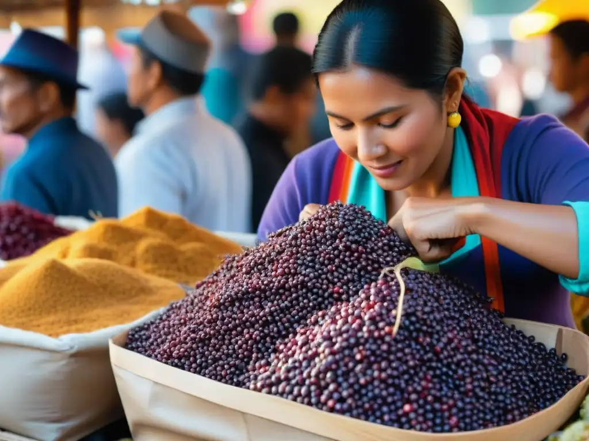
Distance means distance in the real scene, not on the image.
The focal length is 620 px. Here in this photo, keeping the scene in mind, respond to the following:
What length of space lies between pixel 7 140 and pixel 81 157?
1634 millimetres

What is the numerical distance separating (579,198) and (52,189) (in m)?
2.11

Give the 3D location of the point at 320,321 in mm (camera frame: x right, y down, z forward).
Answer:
(31, 121, 745)

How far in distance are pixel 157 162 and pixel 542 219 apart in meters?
2.05

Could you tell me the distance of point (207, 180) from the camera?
260 cm

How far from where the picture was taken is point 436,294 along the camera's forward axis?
29.7 inches

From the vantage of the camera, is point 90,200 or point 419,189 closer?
point 419,189

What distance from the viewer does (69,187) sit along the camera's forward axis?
250cm

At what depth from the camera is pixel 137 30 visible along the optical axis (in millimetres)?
2875

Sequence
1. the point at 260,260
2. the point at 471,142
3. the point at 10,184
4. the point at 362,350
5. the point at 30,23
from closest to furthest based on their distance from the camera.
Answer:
the point at 362,350, the point at 260,260, the point at 471,142, the point at 10,184, the point at 30,23

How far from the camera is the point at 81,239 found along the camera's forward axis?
139cm

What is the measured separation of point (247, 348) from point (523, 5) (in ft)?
7.27

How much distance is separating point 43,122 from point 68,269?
1745mm

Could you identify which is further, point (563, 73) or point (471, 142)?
point (563, 73)

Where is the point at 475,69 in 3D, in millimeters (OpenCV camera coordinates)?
(755, -630, 2586)

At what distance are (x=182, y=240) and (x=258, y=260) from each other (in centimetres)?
72

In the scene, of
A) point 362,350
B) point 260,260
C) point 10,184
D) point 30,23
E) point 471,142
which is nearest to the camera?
point 362,350

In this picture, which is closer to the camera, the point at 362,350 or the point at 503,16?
the point at 362,350

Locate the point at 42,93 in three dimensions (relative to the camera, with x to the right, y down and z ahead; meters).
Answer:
(-1.05, -0.53, 2.58)

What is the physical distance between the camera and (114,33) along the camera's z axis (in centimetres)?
325

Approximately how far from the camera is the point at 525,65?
2658mm

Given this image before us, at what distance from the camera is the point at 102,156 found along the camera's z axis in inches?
106

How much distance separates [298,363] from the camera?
0.70m
